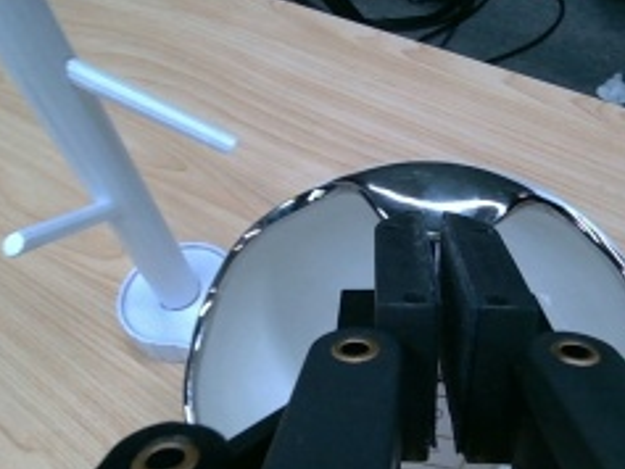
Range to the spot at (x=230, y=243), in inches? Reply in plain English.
Maybe 12.3 inches.
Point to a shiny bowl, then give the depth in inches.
(x=433, y=191), 6.0 inches
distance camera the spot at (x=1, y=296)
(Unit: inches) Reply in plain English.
Estimated at 12.4 inches.
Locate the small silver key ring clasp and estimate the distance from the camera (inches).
I can't answer that: there isn't a small silver key ring clasp in the photo.
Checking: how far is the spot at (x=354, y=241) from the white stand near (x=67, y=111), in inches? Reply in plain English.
That's roughly 3.9 inches.
